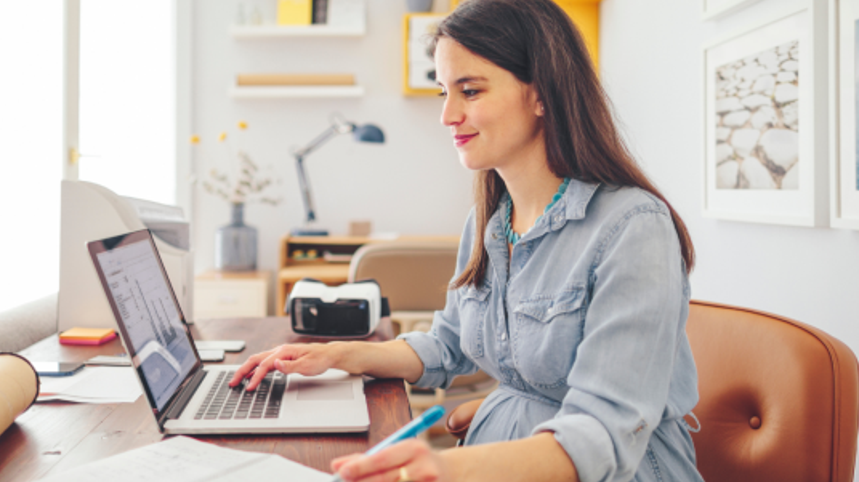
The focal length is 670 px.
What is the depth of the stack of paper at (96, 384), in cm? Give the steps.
Endpoints: (40, 384), (141, 385)
True span ≈ 15.8 cm
Apparent span = sqrt((141 - 40)^2 + (385 - 384)^2) = 101 px
Depth = focal length * true span / apparent span = 670 * 15.8 / 101 = 104.8 cm
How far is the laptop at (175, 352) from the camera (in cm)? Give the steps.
Endpoints: (91, 241), (364, 432)
True span ≈ 45.2 cm
Apparent span = sqrt((364 - 91)^2 + (432 - 241)^2) = 333 px
Depth = focal length * true span / apparent span = 670 * 45.2 / 333 = 90.9 cm
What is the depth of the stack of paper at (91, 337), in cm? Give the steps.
Endpoints: (59, 335), (116, 337)
True span ≈ 11.8 cm
Apparent span = sqrt((116 - 59)^2 + (337 - 335)^2) = 57 px
Depth = focal length * true span / apparent span = 670 * 11.8 / 57 = 138.7 cm
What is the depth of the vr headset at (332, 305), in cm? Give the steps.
Endpoints: (287, 308), (389, 309)
True span ≈ 21.4 cm
Apparent span = sqrt((389 - 287)^2 + (309 - 308)^2) = 102 px
Depth = focal length * true span / apparent span = 670 * 21.4 / 102 = 140.6 cm
